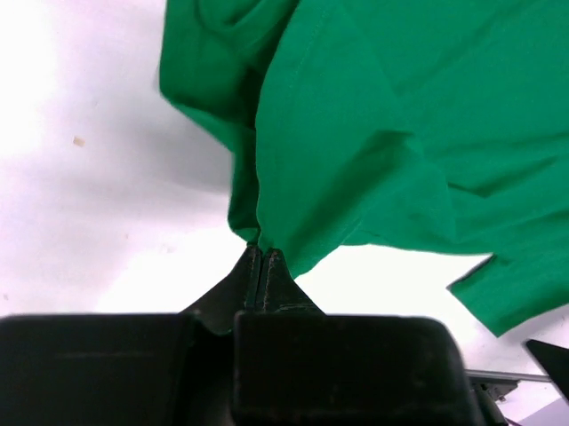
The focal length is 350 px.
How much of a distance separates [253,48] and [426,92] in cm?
12.0

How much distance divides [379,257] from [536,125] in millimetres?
162

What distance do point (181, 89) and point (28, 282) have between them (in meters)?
0.204

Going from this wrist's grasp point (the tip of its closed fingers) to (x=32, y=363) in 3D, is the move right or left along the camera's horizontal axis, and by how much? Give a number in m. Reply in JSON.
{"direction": "left", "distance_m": 0.017}

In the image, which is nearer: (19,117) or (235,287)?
(235,287)

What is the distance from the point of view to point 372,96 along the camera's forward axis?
8.80 inches

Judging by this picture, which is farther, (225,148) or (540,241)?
(540,241)

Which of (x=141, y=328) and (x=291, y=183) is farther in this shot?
(x=291, y=183)

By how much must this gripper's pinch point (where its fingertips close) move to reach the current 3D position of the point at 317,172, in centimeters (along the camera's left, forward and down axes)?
(-3.3, 9.4, -4.7)

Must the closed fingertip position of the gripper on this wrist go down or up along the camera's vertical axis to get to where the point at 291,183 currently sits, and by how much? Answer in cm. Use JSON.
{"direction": "up", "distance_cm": 4.0}

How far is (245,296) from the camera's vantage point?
91 mm

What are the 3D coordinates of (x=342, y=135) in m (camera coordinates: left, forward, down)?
(-0.044, 0.234, -0.054)

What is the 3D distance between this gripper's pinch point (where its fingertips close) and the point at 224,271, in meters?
0.163

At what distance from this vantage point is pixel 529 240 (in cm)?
32.4

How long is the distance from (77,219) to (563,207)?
405 mm

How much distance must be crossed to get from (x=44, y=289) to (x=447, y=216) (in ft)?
1.098

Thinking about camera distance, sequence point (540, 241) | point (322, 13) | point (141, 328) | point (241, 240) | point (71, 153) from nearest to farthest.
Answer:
1. point (141, 328)
2. point (322, 13)
3. point (71, 153)
4. point (241, 240)
5. point (540, 241)

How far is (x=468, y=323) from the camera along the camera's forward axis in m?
0.442

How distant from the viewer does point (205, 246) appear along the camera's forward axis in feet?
0.926

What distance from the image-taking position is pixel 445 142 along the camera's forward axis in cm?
25.8

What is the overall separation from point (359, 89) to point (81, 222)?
0.212 m

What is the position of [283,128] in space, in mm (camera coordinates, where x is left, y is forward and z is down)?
(-3, 223, -56)

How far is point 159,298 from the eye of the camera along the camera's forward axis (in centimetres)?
31.2

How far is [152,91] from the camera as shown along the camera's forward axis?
0.658ft

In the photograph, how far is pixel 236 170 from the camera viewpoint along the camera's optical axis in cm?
23.5

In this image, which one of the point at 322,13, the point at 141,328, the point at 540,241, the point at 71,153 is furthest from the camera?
the point at 540,241

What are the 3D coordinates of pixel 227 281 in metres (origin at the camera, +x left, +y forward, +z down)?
(0.015, 0.103, 0.019)
